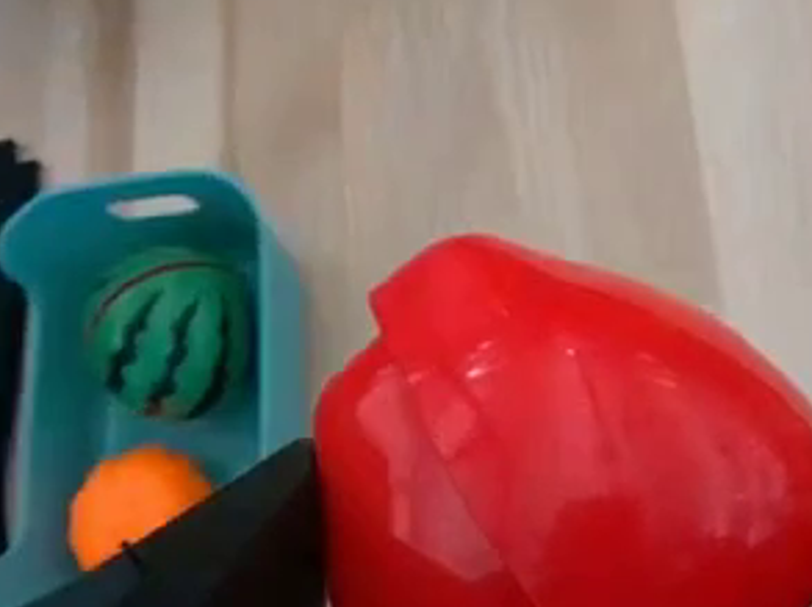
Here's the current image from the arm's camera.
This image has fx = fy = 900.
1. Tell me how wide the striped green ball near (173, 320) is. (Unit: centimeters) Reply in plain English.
It's about 5.2 centimeters across.
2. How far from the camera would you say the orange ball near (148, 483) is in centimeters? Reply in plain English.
Estimated at 30.3 centimeters.
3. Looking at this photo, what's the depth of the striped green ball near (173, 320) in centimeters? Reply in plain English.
That's 29.9 centimeters.
